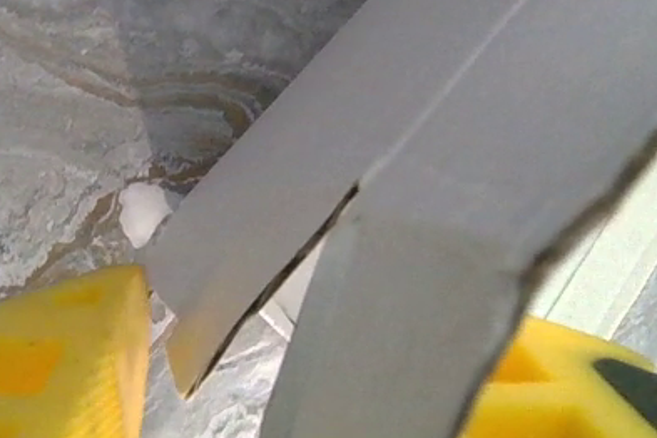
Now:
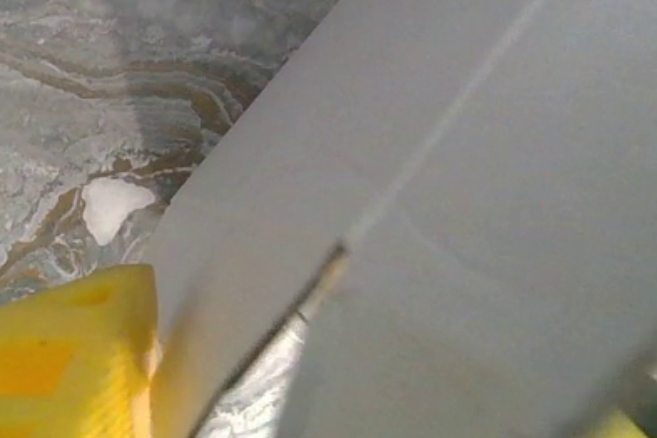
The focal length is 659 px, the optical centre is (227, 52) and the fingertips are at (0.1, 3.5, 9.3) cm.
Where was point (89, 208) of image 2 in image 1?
[125, 211]
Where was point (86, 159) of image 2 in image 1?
[123, 165]
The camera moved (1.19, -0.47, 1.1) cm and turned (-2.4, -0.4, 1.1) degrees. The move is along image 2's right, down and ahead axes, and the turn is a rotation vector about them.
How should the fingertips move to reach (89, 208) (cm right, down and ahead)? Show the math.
In image 1: (125, 211)
Lens distortion: small
Without the rotation = (125, 211) rotated by (2.4, 0.4, -1.1) degrees = (133, 184)
Shift in x = 133 - 89 = 44 px
Pixels from centre = 133 - 227 = -94 px
Depth = (focal length · move right - pixels from centre · move ahead) / shift = (659 · 1.19 - (-94) · 1.1) / 44 = (784.21 - (-103.4)) / 44 = 887.61 / 44 = 20.2 cm
Right of the camera = (x - centre x) · depth / focal length = (89 - 227) · 20.2 / 659 = -4.2 cm
Down from the camera = (y - centre y) · depth / focal length = (208 - 52) · 20.2 / 659 = 4.8 cm
From the fingertips = (right, down, depth) - fingertips = (-4.2, 4.8, 20.2) - (0.1, 3.5, 9.3) = (-4.3, 1.3, 10.9) cm
Between the fingers? no
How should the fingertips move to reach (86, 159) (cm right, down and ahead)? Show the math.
In image 1: (123, 165)
Lens distortion: small
Without the rotation = (123, 165) rotated by (2.4, 0.4, -1.1) degrees = (130, 139)
Shift in x = 130 - 86 = 44 px
Pixels from centre = 130 - 227 = -97 px
Depth = (focal length · move right - pixels from centre · move ahead) / shift = (659 · 1.19 - (-97) · 1.1) / 44 = (784.21 - (-106.7)) / 44 = 890.91 / 44 = 20.2 cm
Right of the camera = (x - centre x) · depth / focal length = (86 - 227) · 20.2 / 659 = -4.3 cm
Down from the camera = (y - centre y) · depth / focal length = (159 - 52) · 20.2 / 659 = 3.3 cm
From the fingertips = (right, down, depth) - fingertips = (-4.3, 3.3, 20.2) - (0.1, 3.5, 9.3) = (-4.4, -0.2, 10.9) cm
Between the fingers? no
